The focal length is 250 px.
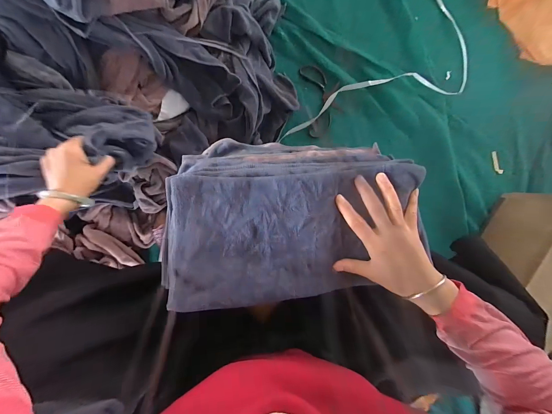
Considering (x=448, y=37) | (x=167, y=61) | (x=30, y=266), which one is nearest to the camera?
(x=30, y=266)

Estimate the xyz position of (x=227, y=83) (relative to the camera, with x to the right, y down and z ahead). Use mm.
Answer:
(-109, -278, 574)

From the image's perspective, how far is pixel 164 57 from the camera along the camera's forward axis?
497 millimetres

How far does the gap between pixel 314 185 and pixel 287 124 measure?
0.441 m

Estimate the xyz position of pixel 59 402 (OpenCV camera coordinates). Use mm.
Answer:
(-235, 213, 277)

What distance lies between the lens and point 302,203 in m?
0.320

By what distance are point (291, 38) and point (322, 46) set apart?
91mm

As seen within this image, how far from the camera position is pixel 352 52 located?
719 mm

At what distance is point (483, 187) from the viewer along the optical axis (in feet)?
2.681

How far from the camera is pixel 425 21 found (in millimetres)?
759

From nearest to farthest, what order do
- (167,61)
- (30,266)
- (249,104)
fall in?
(30,266)
(167,61)
(249,104)

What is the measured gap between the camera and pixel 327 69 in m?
0.721

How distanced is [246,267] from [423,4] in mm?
927

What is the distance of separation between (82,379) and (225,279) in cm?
19.8

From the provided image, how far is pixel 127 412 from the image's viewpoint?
0.314 m

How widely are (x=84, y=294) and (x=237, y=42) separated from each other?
58.3cm

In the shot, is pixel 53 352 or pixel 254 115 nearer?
pixel 53 352

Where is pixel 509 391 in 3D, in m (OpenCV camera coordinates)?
(0.268, 0.211, 0.292)

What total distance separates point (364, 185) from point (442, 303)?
17.0cm

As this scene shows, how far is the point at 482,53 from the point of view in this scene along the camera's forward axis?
0.865 m

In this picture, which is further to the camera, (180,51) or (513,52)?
(513,52)

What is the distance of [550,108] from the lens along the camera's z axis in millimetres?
816

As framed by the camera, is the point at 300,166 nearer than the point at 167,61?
Yes
